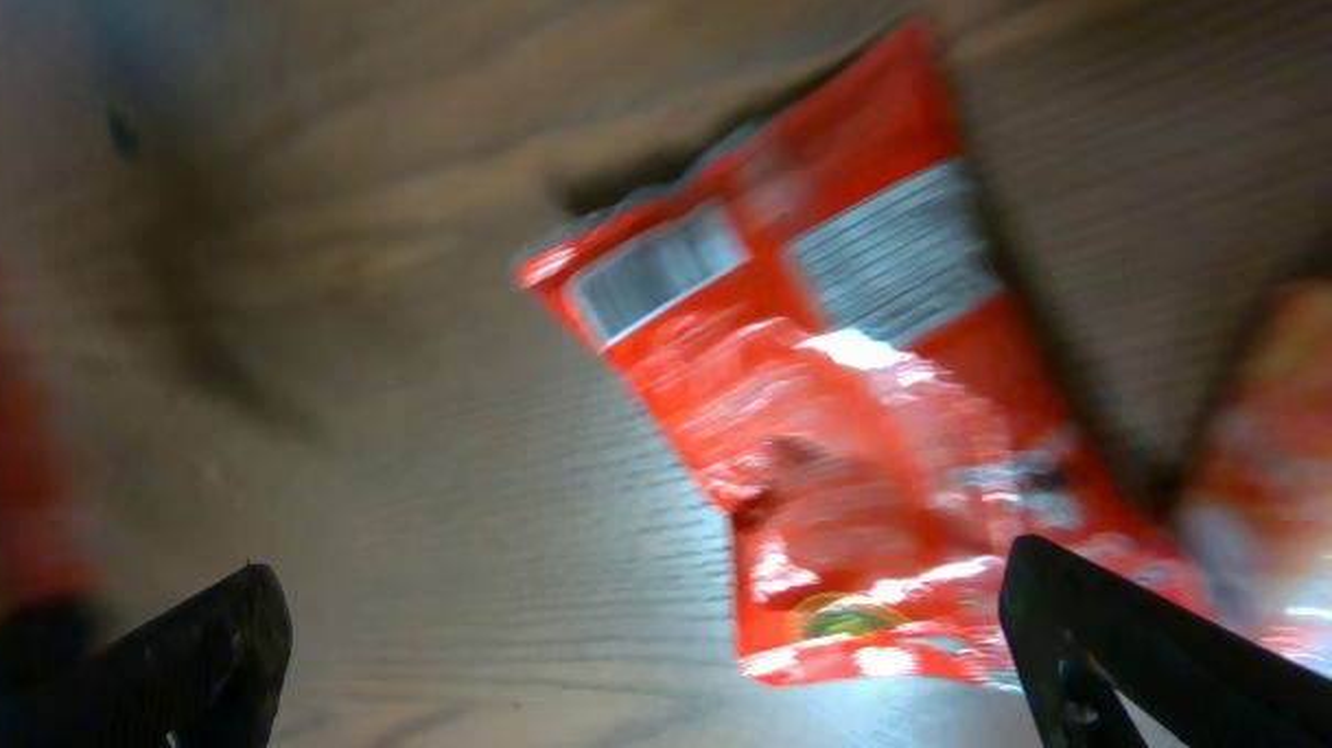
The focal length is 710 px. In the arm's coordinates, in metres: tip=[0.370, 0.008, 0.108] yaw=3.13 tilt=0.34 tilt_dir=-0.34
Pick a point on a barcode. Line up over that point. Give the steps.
Barcode: pixel (683, 254)
Going straight down, the gripper lands at: (739, 387)
Gap right in the picture ≈ -0.015 m
Gap up in the picture ≈ 0.032 m
Picture right, in the arm's axes = (cos(yaw), sin(yaw)) = (cos(3.13), sin(3.13)) = (-1.000, 0.012)
Picture up, in the arm's axes = (-sin(yaw), cos(yaw)) = (-0.012, -1.000)
Move = gap right * picture right + gap up * picture up = -0.015 * (-1.000, 0.012) + 0.032 * (-0.012, -1.000) = (0.015, -0.032) m
New position = tip + move = (0.370, 0.008) + (0.015, -0.032) = (0.385, -0.024) m
Length of the move = sqrt(0.015^2 + (-0.032)^2) = 0.035 m
Lined up before moving (within 0.02 m)? 0.035 >= 0.02, so no
